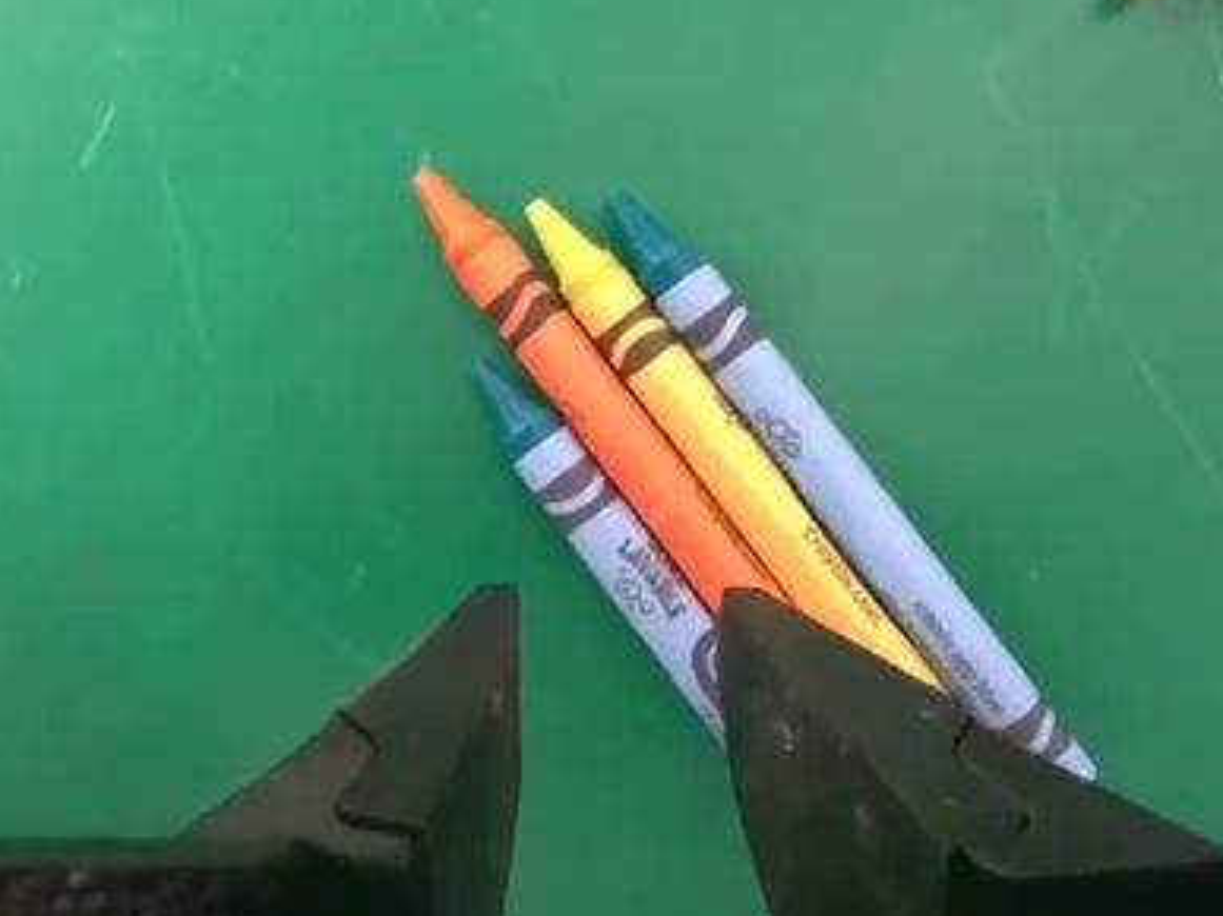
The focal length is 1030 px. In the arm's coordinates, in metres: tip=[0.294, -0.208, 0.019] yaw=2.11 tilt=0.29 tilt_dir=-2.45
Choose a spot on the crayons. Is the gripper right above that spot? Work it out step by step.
Crayons: pixel (728, 475)
Spot straight below the gripper: (619, 599)
Error right in the image ≈ 0.013 m
Error up in the image ≈ 0.016 m
Image right, in the arm's axes = (cos(yaw), sin(yaw)) = (cos(2.11), sin(2.11)) = (-0.513, 0.858)
Image up, in the arm's axes = (-sin(yaw), cos(yaw)) = (-0.858, -0.513)
Move = error right · image right + error up · image up = 0.013 · (-0.513, 0.858) + 0.016 · (-0.858, -0.513) = (-0.020, 0.003) m
Target = tip + move = (0.294, -0.208) + (-0.020, 0.003) = (0.274, -0.205) m
Distance to move = √((-0.020)² + 0.003²) = 0.02022 m
Lined up (within 0.02 m)? 0.02022 ≥ 0.02, so no
